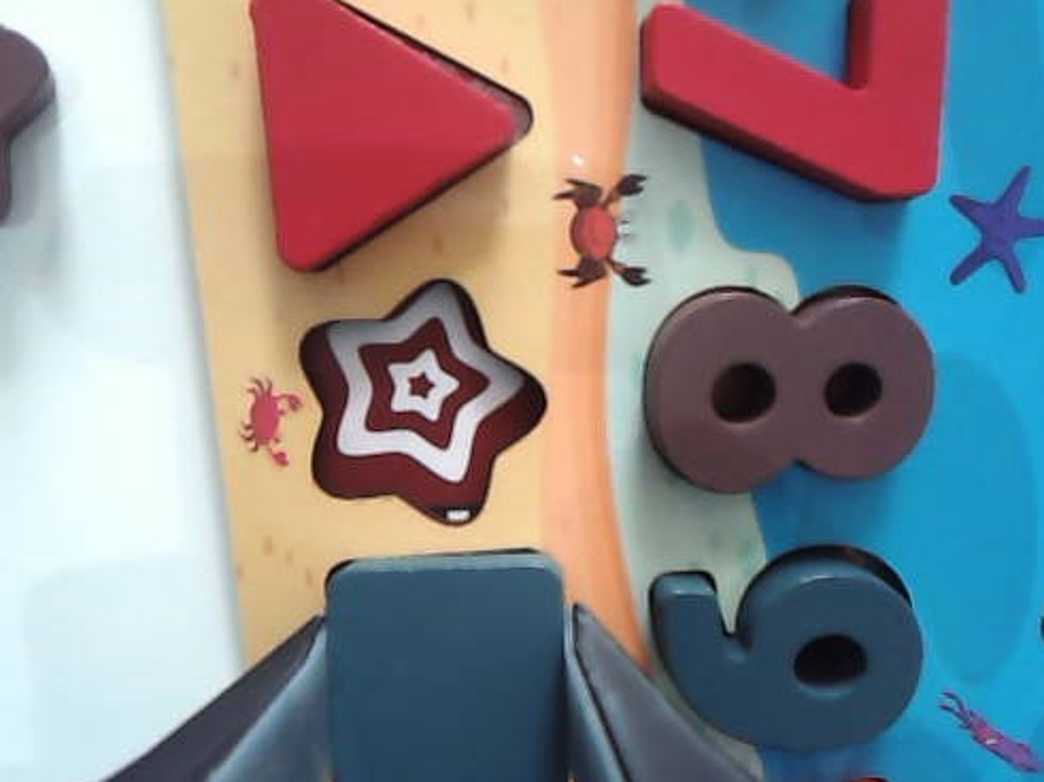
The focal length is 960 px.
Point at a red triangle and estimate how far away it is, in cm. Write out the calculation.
Pixel: (377, 122)
Edges: (281, 253), (399, 34)
Size in pixels = √((399 - 281)² + (253 - 34)²) = 249 px
True size ≈ 3.2 cm
Depth = focal length · true size / size in pixels = 960 · 3.2 / 249 = 12.3 cm
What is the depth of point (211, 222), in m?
0.135
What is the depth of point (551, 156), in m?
0.135
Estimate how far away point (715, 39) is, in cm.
12.6
